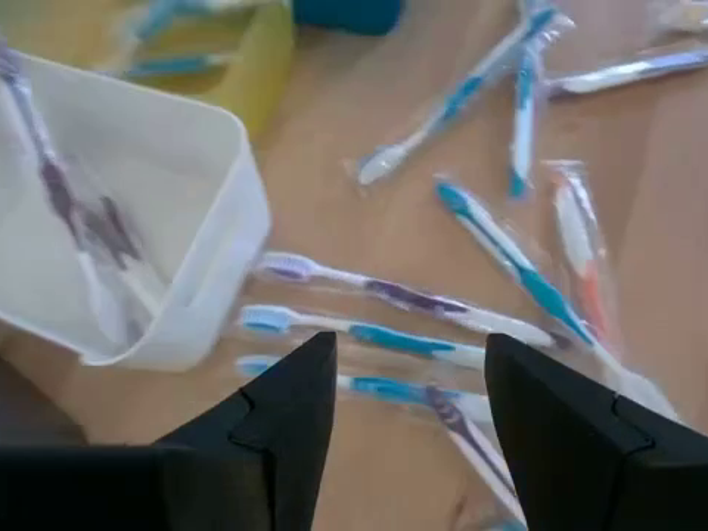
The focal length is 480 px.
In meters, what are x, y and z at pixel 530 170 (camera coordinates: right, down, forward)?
(0.114, -0.062, 0.306)

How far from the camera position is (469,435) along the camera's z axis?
24.0 cm

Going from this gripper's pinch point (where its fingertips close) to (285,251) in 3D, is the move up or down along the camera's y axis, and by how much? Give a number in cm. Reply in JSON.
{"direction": "up", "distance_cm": 2.9}

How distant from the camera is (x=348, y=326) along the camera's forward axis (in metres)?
0.279

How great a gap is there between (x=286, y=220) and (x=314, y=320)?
0.071m

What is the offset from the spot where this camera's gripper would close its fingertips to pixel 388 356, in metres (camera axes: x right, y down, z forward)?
(0.007, 0.031, 0.162)

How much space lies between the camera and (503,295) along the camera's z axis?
279 millimetres

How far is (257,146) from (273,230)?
0.067 meters

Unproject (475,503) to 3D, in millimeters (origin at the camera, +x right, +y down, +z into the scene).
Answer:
(62, 122, 240)

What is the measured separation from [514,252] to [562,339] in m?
0.056

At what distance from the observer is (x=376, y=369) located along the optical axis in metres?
0.269

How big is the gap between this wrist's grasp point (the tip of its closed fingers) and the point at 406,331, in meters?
0.168

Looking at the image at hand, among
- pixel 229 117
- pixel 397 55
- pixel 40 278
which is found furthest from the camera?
pixel 397 55

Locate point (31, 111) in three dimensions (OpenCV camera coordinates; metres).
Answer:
(-0.186, -0.089, 0.278)

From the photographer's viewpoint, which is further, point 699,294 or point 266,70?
point 266,70

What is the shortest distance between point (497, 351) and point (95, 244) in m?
0.261

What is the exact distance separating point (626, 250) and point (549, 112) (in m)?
0.107

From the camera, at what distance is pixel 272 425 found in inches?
2.52

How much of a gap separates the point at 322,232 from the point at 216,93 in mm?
102

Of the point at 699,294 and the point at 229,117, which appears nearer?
the point at 229,117

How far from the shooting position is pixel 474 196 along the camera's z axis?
0.994 feet

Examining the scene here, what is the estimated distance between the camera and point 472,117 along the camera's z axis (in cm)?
32.6

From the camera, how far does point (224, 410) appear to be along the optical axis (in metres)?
0.068

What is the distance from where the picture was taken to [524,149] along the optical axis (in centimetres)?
30.4

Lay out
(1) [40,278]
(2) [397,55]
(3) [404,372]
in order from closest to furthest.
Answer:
(3) [404,372] → (1) [40,278] → (2) [397,55]

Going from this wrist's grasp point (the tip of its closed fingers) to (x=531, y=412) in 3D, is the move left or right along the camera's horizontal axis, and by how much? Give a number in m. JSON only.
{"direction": "right", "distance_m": 0.018}

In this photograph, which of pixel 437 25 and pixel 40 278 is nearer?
pixel 40 278
